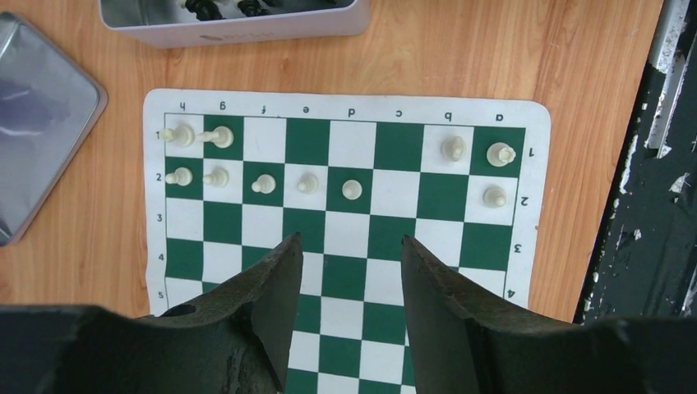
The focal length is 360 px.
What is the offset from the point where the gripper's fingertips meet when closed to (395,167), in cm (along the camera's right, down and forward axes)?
(3.4, -4.4, 13.3)

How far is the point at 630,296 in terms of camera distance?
0.269m

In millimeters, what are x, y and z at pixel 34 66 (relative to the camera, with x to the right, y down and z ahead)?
(-292, -122, 320)

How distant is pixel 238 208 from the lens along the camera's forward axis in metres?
0.308

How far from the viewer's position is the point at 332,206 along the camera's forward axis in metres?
0.295

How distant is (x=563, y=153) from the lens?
263 mm

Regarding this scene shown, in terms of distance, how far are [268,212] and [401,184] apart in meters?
0.115

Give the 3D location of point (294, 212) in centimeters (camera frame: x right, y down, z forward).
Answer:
(-5.1, 1.0, 30.1)

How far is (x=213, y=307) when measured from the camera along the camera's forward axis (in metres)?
0.075

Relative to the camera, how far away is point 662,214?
0.847 ft

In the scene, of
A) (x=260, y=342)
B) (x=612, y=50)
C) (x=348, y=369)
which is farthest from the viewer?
(x=348, y=369)

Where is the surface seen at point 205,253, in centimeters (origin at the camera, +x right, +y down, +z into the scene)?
(-13.5, 4.8, 31.9)

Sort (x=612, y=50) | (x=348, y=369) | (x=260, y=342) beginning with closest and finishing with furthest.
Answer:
(x=260, y=342) < (x=612, y=50) < (x=348, y=369)

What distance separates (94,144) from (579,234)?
0.422 m

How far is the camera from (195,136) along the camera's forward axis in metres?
0.305

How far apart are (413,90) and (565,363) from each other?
0.837 ft

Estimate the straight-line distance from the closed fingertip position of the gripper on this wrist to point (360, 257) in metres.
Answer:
0.150

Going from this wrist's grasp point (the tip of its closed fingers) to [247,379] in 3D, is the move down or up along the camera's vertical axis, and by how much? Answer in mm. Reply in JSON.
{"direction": "down", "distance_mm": 18}

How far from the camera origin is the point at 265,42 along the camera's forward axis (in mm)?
287

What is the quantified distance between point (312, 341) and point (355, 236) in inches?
4.08

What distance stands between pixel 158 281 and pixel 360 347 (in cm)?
19.7

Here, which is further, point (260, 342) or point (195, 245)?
point (195, 245)

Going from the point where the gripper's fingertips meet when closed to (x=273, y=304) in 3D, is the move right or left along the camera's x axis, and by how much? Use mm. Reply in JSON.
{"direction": "left", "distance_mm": 19}

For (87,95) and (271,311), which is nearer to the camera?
(271,311)

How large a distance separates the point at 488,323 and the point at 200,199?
297 mm

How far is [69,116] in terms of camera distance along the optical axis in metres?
0.321

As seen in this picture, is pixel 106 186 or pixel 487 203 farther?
pixel 106 186
